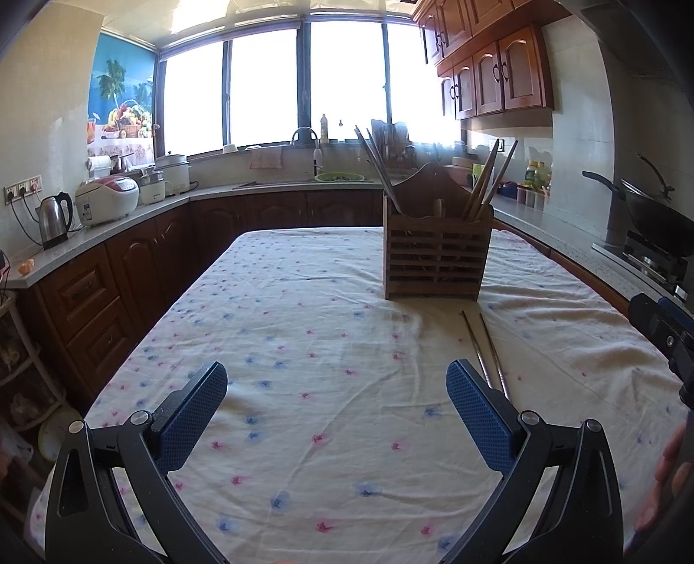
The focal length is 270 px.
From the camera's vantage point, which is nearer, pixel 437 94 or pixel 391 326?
pixel 391 326

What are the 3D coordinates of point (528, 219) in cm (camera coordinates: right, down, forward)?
(60.4, -20.3, 65.5)

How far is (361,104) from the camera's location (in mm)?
1735

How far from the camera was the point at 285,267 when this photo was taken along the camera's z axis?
0.464 metres

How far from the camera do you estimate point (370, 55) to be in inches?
60.60

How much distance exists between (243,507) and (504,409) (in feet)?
0.525

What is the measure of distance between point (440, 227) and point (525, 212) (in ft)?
2.500

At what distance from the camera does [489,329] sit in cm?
28.4

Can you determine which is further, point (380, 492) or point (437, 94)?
point (437, 94)

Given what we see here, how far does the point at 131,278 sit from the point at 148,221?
0.933ft

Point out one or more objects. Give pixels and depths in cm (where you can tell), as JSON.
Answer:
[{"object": "slatted wooden utensil holder", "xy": [437, 256], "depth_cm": 32.9}, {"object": "kettle", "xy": [54, 217]}, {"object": "white flowered cloth", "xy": [304, 330], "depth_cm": 29.7}]

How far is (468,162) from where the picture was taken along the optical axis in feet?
5.152

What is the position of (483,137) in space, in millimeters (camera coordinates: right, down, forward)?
(1114, -1098, 1545)

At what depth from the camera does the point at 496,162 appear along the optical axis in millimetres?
1435

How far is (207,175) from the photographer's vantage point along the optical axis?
1799 millimetres

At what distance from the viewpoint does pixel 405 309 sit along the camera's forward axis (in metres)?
0.332

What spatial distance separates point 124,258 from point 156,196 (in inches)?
24.95

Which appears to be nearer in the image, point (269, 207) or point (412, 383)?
point (412, 383)
